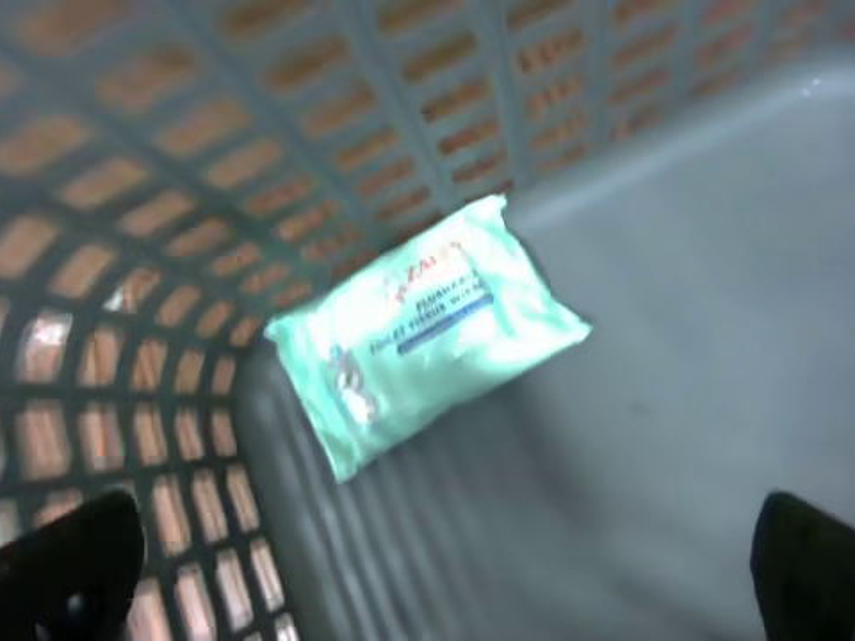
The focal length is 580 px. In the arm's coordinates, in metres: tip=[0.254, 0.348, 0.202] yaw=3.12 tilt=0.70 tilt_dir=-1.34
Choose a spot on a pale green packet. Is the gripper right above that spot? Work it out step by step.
Pale green packet: pixel (423, 333)
Where the gripper would land: (516, 480)
Gap right in the picture ≈ -0.039 m
Gap up in the picture ≈ 0.065 m
Picture right, in the arm's axes = (cos(yaw), sin(yaw)) = (cos(3.12), sin(3.12)) = (-1.000, 0.022)
Picture up, in the arm's axes = (-sin(yaw), cos(yaw)) = (-0.022, -1.000)
Move = gap right × picture right + gap up × picture up = -0.039 × (-1.000, 0.022) + 0.065 × (-0.022, -1.000) = (0.038, -0.066) m
Goal = tip + move = (0.254, 0.348) + (0.038, -0.066) = (0.292, 0.282) m
Length of the move = √(0.038² + (-0.066)²) = 0.076 m
Lined up (within 0.02 m)? 0.076 ≥ 0.02, so no
